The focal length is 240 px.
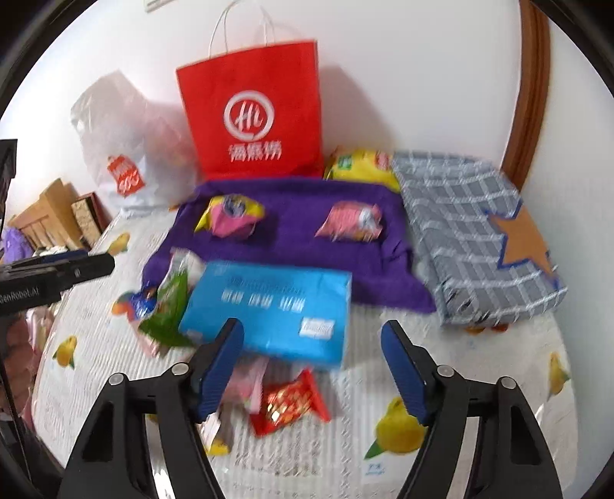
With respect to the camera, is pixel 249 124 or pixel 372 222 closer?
pixel 372 222

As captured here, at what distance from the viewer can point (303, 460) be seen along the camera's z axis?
0.506ft

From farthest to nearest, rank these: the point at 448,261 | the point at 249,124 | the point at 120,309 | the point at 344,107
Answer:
the point at 344,107
the point at 249,124
the point at 120,309
the point at 448,261

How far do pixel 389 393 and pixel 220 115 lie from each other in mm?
444

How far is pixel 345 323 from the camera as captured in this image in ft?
0.624

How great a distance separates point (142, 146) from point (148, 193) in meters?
0.104

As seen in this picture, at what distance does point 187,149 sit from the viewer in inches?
15.23

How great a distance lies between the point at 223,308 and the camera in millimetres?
201

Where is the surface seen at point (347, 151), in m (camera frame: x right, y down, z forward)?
(0.070, -0.219, 0.431)

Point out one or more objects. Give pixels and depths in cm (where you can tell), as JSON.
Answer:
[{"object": "white plastic bag", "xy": [127, 154], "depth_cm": 29.6}, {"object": "star", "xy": [522, 240]}, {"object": "blue box", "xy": [269, 307], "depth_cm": 20.0}, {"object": "red candy pack", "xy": [288, 403], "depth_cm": 17.6}, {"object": "purple cloth", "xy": [292, 246], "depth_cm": 32.7}, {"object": "red paper bag", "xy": [253, 115], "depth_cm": 31.2}]

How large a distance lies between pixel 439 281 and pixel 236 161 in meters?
0.372

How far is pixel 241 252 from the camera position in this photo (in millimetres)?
324

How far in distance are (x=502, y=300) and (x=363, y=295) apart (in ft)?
0.600

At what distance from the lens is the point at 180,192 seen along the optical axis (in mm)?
408

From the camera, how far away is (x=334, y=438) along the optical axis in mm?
169

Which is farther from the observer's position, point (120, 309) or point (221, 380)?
point (120, 309)

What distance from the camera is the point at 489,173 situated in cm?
33.2

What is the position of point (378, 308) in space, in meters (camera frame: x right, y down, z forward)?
(0.077, 0.053, 0.260)
